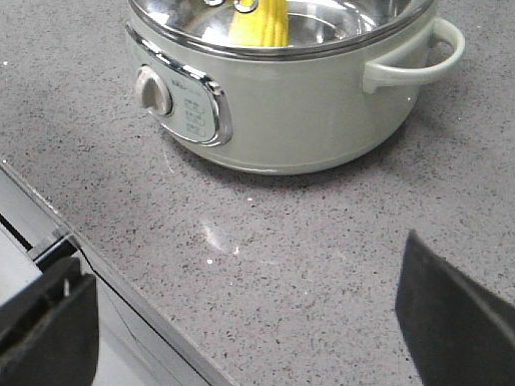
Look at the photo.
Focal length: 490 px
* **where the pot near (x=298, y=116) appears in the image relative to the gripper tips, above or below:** above
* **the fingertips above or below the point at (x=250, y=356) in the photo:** above
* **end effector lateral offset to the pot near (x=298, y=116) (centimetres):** 4 to the right
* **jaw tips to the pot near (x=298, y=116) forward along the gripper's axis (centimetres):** 23
